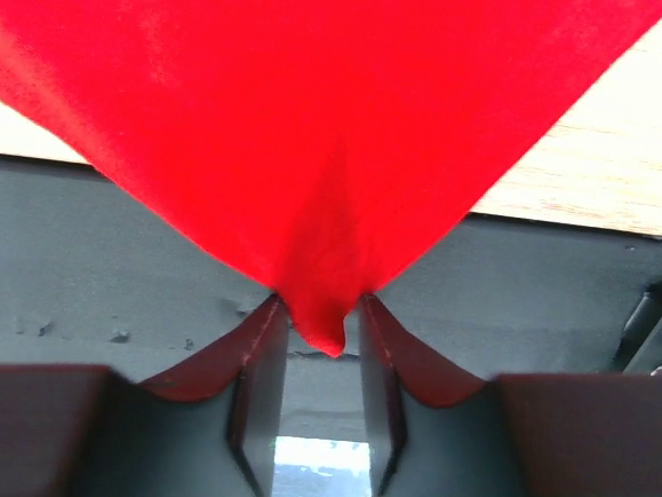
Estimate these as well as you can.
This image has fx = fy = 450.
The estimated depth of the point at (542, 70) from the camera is one hundred ten millimetres.
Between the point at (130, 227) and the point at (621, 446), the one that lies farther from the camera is the point at (130, 227).
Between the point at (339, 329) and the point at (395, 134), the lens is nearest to the point at (395, 134).
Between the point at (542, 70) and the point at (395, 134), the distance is thirty-nine millimetres.
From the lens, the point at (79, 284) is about one hundred forty-six millimetres away.
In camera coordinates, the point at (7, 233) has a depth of one hundred thirty-six millimetres.
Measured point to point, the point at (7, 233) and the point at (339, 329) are one hundred eight millimetres apart.
